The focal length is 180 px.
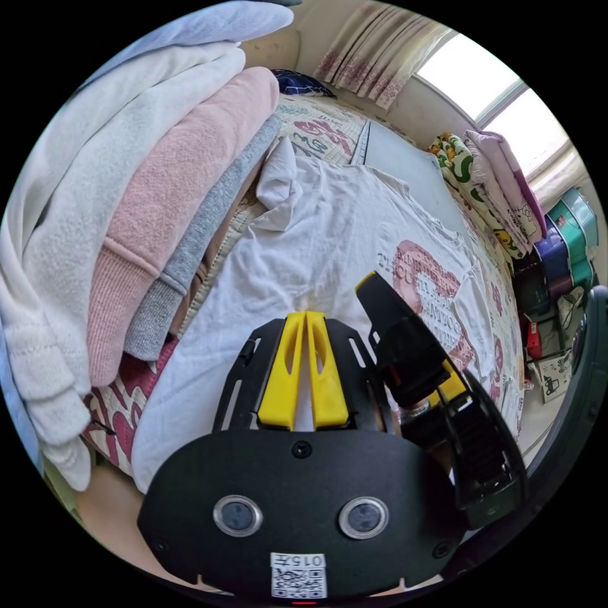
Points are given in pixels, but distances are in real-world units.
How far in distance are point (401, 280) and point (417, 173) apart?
0.670m

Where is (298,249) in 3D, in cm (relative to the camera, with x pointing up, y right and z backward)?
(8.9, -1.0, -25.0)

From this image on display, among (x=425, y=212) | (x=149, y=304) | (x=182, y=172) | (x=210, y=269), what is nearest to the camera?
(x=182, y=172)

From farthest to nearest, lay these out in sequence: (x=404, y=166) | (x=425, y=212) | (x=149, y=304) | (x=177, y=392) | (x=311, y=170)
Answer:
(x=404, y=166) → (x=425, y=212) → (x=311, y=170) → (x=177, y=392) → (x=149, y=304)

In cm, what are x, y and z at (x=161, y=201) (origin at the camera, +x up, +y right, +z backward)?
(7.5, -9.8, -8.3)

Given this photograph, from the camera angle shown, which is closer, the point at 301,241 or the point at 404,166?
the point at 301,241

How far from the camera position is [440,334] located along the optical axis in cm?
27.5

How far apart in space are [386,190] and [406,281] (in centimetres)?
25.8

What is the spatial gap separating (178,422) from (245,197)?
0.336m

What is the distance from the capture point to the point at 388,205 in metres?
0.331

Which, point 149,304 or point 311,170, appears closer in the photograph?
point 149,304

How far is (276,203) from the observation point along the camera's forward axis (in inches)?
10.30

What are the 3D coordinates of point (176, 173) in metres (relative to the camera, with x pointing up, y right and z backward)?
(0.095, -0.090, -0.081)

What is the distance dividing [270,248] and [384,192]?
0.327 meters

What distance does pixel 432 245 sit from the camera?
1.148 feet

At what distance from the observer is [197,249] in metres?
0.157

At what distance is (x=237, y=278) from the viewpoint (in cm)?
20.7

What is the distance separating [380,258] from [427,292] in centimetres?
12.0

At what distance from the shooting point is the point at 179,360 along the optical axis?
0.159 m

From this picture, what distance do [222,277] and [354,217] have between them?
23.8 centimetres

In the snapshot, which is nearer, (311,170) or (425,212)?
(311,170)

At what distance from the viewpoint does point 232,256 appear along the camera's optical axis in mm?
209

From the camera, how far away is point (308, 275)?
24.0 centimetres
